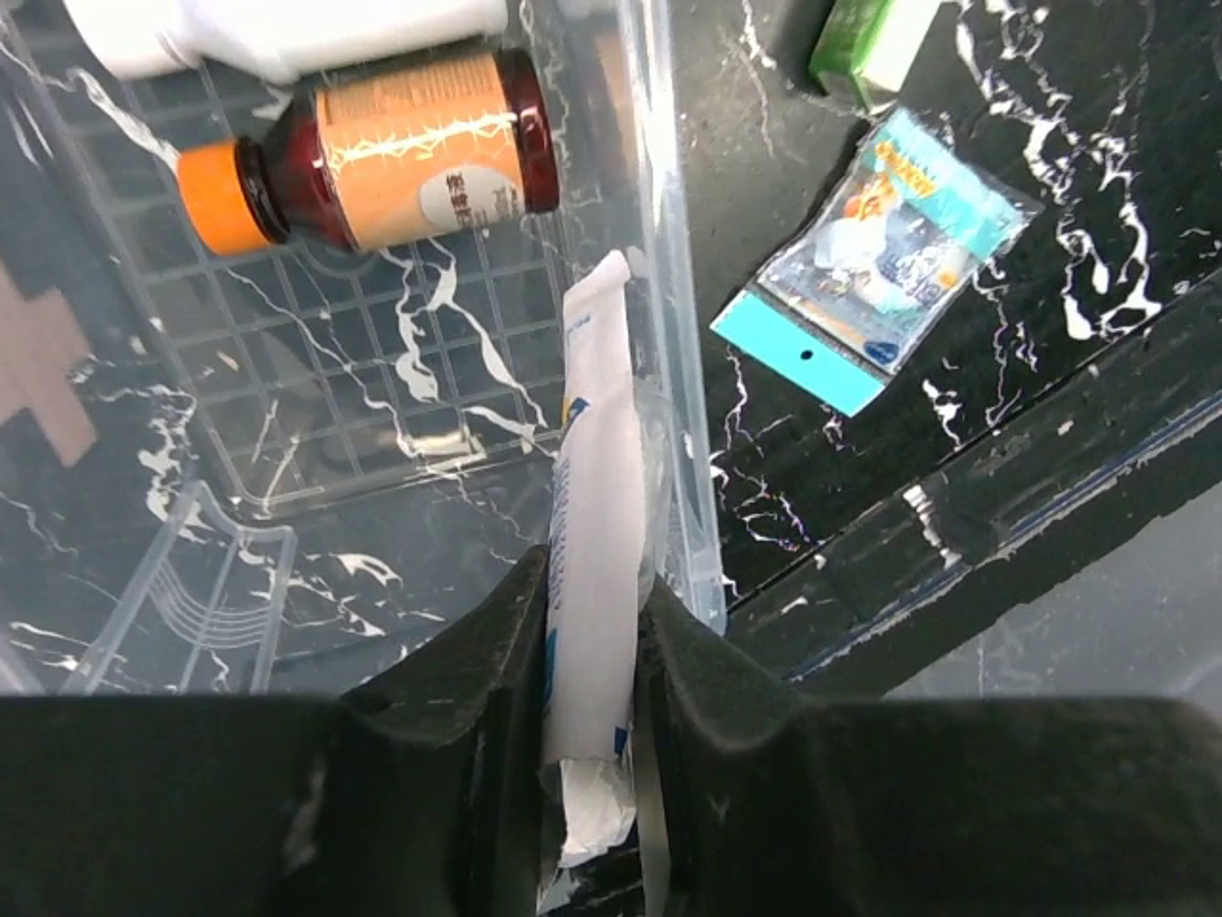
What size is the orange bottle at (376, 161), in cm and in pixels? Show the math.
Real size ≈ 9.8 cm
Edge pixels: (185, 203), (547, 124)
Size in the image = √((547 - 185)² + (203 - 124)²) = 371 px
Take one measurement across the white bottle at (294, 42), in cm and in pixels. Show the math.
Real size ≈ 8.3 cm
Edge pixels: (86, 42), (445, 42)
Size in the image = 445 - 86 = 359 px
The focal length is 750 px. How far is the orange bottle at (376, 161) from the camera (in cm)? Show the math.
Depth = focal length · real size / size in the image = 750 · 9.8 / 371 = 19.8 cm
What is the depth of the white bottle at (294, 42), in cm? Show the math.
Depth = focal length · real size / size in the image = 750 · 8.3 / 359 = 17.3 cm
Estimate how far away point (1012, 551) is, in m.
0.377
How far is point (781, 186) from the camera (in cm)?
26.0
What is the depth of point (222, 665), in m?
0.229
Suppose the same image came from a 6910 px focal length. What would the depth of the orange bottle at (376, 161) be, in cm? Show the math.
Depth = focal length · real size / size in the image = 6910 · 9.8 / 371 = 182.5 cm
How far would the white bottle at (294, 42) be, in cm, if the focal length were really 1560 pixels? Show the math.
Depth = focal length · real size / size in the image = 1560 · 8.3 / 359 = 36.1 cm
